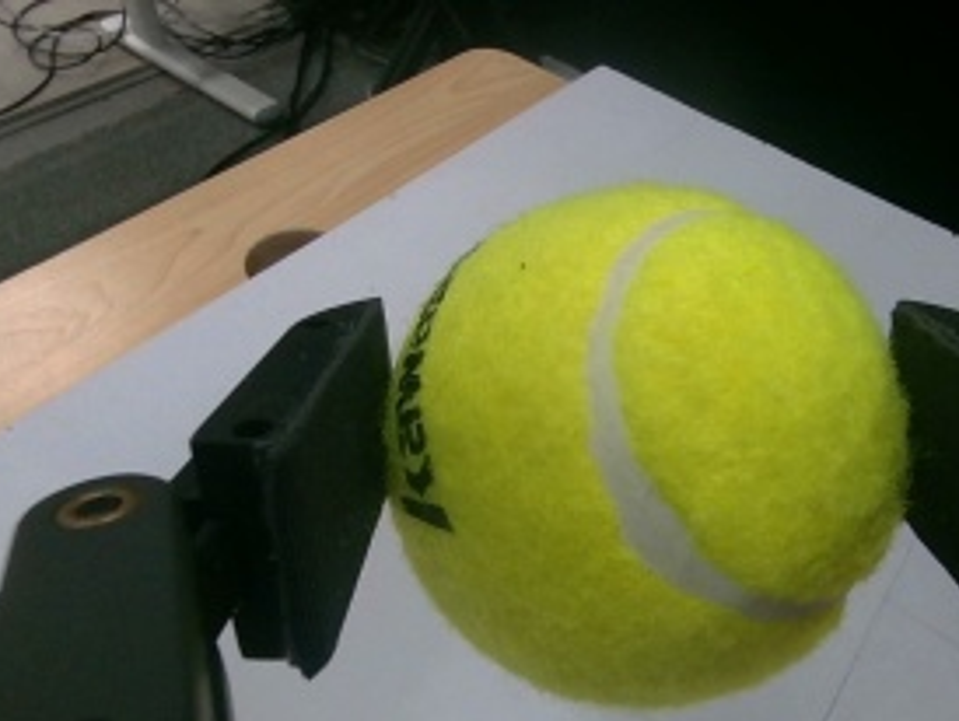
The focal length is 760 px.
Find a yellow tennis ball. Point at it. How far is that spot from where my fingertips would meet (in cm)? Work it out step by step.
Where the fingertips would meet: pixel (620, 386), depth ≈ 10.8 cm
Yellow tennis ball: pixel (652, 449), depth ≈ 8.2 cm
Ahead = object depth − fingertip depth = 8.2 − 10.8 = -2.6 cm
Right of the fingertips ≈ 0.2 cm
Down from the fingertips ≈ 0.8 cm
Total distance = √(ahead² + right² + down²) = √((-2.6)² + 0.2² + 0.8²) = 2.7 cm
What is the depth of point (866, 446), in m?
0.092
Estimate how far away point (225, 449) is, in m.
0.074
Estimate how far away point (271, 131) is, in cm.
158.7
